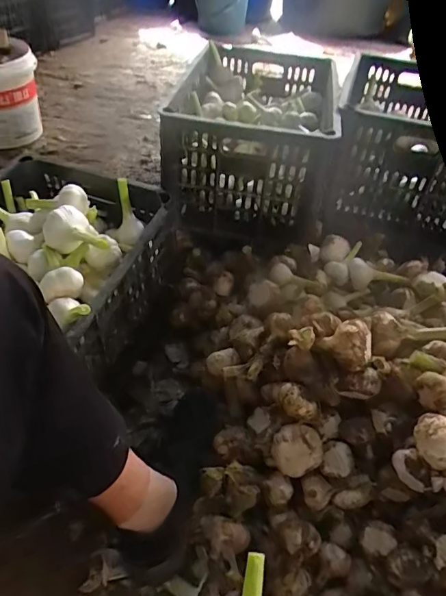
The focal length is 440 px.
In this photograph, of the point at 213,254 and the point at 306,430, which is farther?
the point at 213,254

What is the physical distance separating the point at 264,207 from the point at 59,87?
92.6 cm

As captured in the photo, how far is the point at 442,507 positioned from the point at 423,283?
381 mm

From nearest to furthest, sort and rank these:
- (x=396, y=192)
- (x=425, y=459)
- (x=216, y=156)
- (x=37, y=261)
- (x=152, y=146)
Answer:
(x=425, y=459) < (x=37, y=261) < (x=216, y=156) < (x=396, y=192) < (x=152, y=146)

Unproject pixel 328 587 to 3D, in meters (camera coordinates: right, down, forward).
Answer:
(0.130, 0.359, 0.547)

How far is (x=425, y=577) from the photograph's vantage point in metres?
0.50

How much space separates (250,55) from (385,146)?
475 mm

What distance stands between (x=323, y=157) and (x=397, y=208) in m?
0.23

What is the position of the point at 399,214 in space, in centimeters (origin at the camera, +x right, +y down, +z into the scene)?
(35.7, -16.8, 89.2)

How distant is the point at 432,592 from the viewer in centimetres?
49.8

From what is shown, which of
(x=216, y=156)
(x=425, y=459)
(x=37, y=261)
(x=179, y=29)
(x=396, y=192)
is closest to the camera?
(x=425, y=459)

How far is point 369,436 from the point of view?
22.65 inches

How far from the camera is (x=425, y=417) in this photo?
0.49 metres

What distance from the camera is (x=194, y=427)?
0.69 meters

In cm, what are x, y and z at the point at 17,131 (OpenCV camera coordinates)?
(-47.5, -38.3, 101.7)

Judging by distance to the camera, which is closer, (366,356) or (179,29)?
(366,356)

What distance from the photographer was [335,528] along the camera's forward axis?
58.2 cm

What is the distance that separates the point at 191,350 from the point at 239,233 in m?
0.25

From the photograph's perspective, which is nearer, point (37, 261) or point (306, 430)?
point (306, 430)

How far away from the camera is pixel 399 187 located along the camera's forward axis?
2.811 feet

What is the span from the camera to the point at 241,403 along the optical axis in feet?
2.21

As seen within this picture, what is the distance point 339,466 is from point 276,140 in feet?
1.70

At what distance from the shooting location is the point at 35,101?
957 mm
